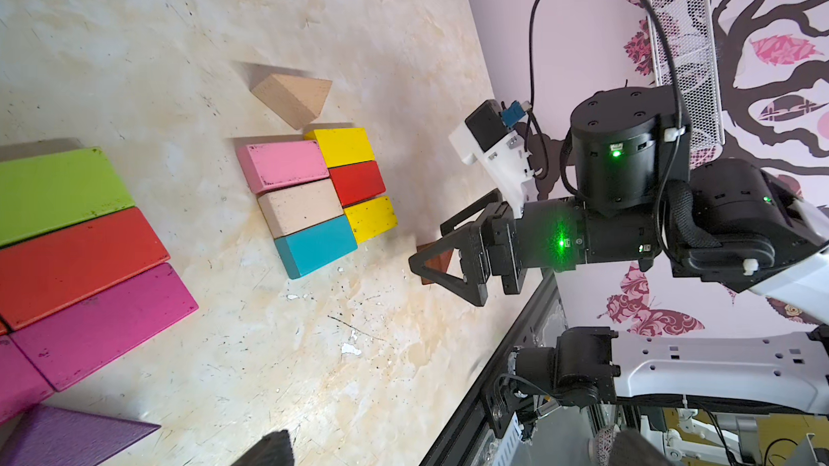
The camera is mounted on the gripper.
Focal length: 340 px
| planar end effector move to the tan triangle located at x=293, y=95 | 0.112 m left / 0.076 m up |
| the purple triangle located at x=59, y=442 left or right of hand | left |
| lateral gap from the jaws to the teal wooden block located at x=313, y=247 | 0.101 m left |
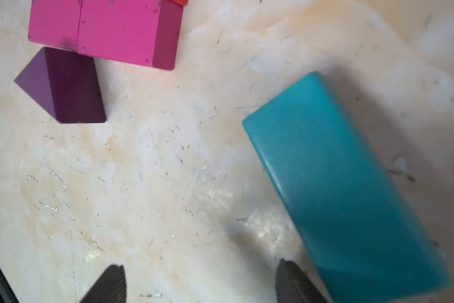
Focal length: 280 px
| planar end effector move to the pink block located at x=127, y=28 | 0.035 m left / 0.065 m up |
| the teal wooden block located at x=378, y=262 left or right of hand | right |
